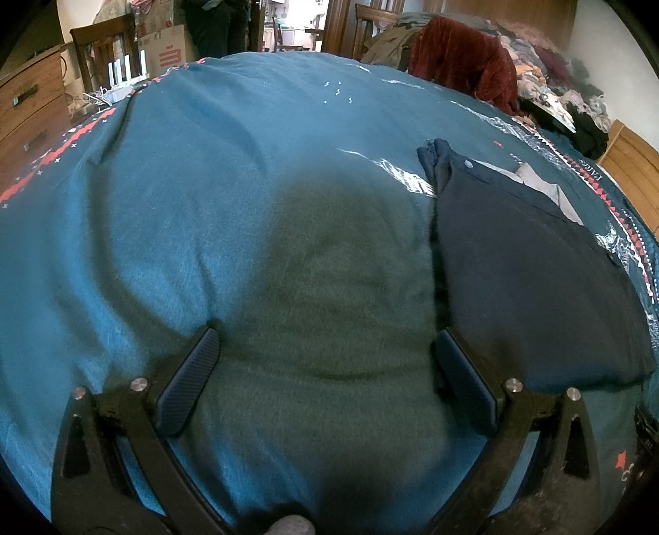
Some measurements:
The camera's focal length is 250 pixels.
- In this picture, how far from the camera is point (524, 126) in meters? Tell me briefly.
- Roughly 0.732 m.
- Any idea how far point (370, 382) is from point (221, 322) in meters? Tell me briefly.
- ~0.066 m
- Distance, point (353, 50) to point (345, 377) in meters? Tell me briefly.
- Roughly 1.820 m in a straight line.
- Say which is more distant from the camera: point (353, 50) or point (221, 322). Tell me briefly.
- My answer is point (353, 50).
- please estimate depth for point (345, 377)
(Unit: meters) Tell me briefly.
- Looks like 0.093 m.
